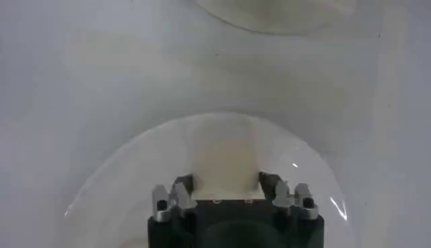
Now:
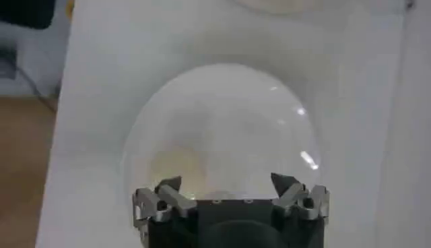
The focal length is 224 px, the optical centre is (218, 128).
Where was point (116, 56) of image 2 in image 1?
[46, 110]
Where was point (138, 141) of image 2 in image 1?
[80, 236]
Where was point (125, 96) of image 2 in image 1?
[61, 167]
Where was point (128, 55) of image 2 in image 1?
[64, 108]
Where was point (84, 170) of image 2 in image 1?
out of view
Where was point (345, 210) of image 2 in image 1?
out of view
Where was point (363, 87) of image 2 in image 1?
[414, 121]
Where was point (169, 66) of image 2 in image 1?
[127, 118]
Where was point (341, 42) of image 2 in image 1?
[377, 61]
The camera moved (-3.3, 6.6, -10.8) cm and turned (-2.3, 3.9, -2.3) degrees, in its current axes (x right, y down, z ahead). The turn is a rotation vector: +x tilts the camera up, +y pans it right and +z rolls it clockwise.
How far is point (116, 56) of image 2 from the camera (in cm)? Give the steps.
Same point in image 1: (46, 110)
Lens distortion: small
Corrected for the turn = (46, 110) rotated by (2.3, -3.9, 2.3) degrees = (21, 92)
Disparity in x = 21 - 116 = -95 px
Pixels from centre = 21 - 218 = -197 px
Depth = (focal length * move right - pixels from centre * move ahead) / disparity = (224 * (-3.3) - (-197) * (-10.8)) / (-95) = (-739.2 - 2127.6) / (-95) = -2866.8 / (-95) = 30.2 cm
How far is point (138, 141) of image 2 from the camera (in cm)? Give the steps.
Same point in image 1: (80, 236)
Lens distortion: small
Corrected for the turn = (80, 236) rotated by (2.3, -3.9, 2.3) degrees = (57, 224)
Disparity in y = 224 - 141 = 83 px
Pixels from centre = 224 - 128 = 96 px
Depth = (focal length * move down - pixels from centre * move ahead) / disparity = (224 * 6.6 - 96 * (-10.8)) / 83 = (1478.4 - (-1036.8)) / 83 = 2515.2 / 83 = 30.3 cm
